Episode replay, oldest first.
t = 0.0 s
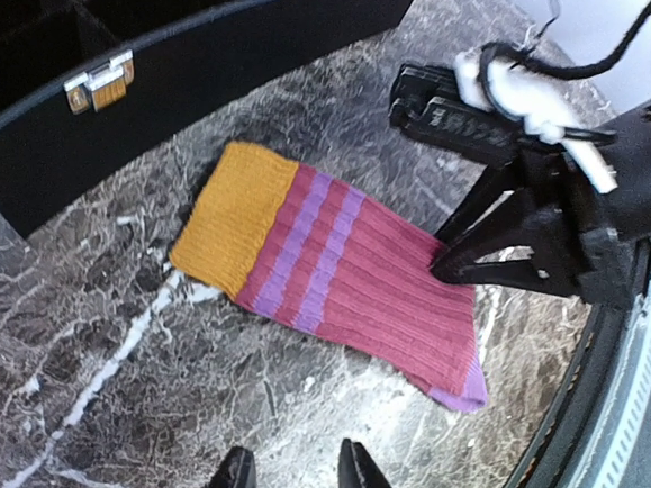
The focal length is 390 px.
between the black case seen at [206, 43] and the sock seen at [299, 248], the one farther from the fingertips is the black case.
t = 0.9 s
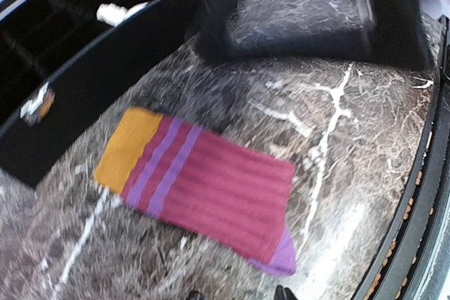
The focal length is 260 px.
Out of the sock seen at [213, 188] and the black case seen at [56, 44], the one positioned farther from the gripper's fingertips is the black case.
